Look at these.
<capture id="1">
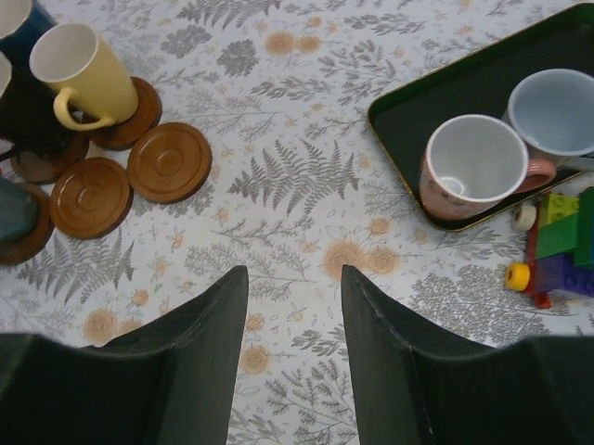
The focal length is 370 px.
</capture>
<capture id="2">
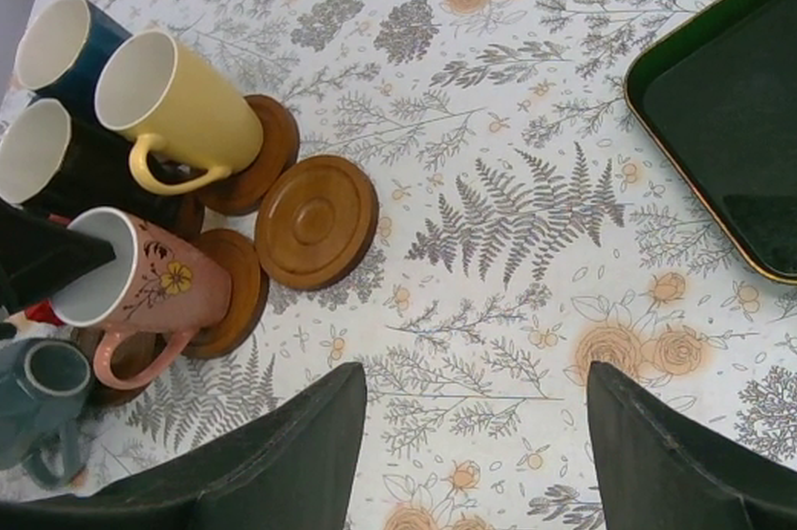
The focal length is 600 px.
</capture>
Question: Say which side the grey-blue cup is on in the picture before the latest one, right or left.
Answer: right

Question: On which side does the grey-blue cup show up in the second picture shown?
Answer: left

